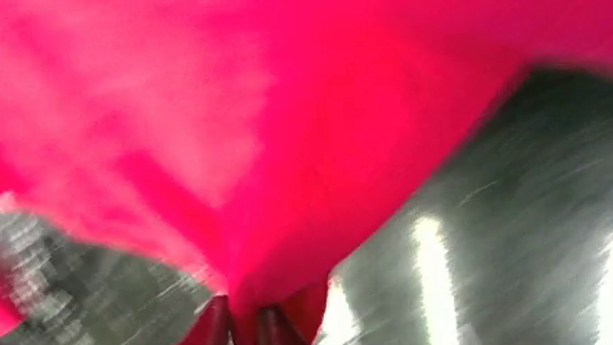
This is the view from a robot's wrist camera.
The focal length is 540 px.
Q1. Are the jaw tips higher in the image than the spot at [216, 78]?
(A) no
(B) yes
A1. A

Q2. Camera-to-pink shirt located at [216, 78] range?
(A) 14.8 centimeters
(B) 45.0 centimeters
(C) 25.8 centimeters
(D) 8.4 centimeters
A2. A

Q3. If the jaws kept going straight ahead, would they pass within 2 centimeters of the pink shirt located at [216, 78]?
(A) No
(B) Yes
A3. A

